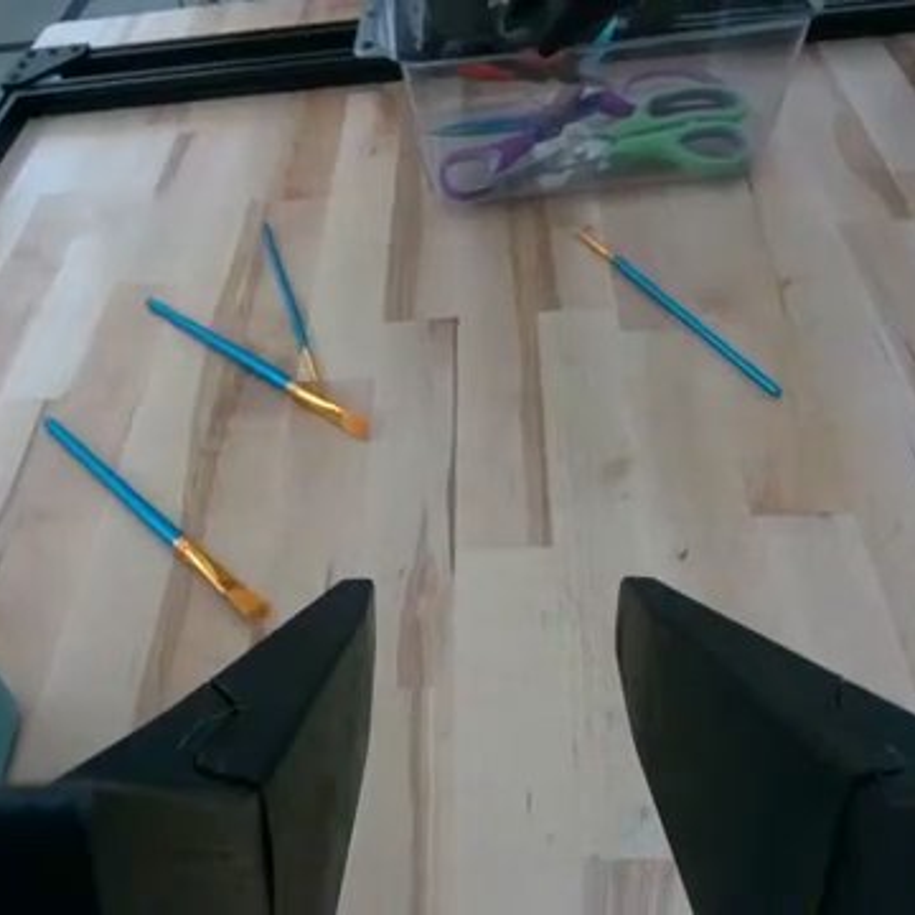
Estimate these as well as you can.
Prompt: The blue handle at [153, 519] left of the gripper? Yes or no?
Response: yes

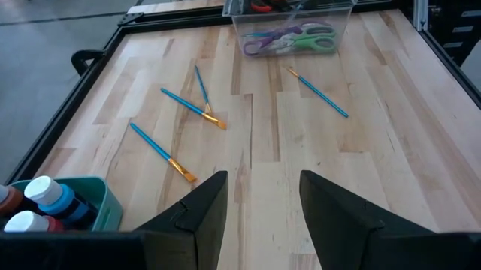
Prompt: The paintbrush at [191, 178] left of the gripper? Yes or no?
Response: yes

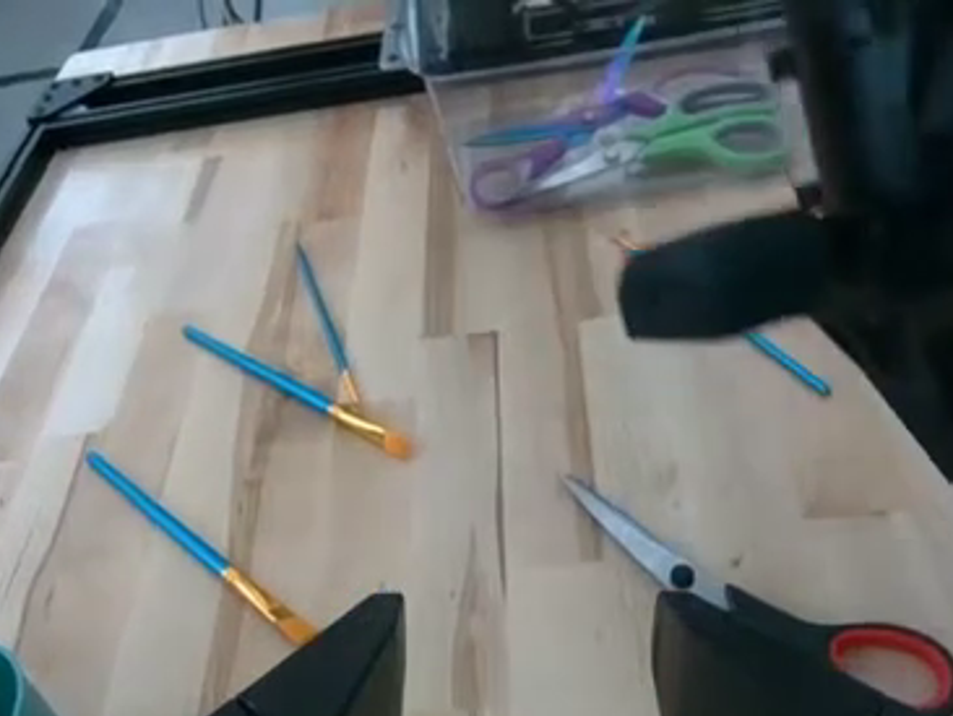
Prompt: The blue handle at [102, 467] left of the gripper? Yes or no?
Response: yes

